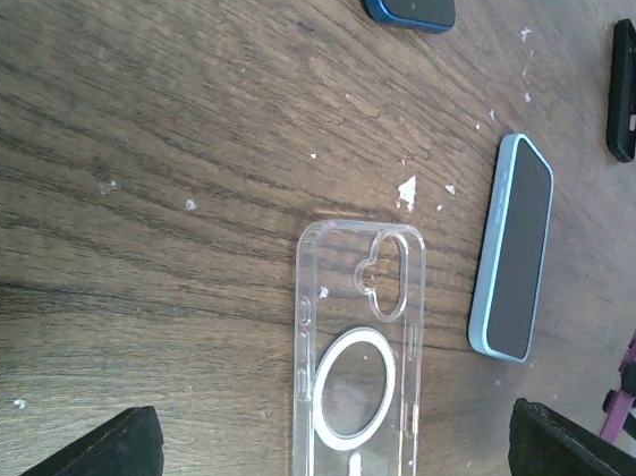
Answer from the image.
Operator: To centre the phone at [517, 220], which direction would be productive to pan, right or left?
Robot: right
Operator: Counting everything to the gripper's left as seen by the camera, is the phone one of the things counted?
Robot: no
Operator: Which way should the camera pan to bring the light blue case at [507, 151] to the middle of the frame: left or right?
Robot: right
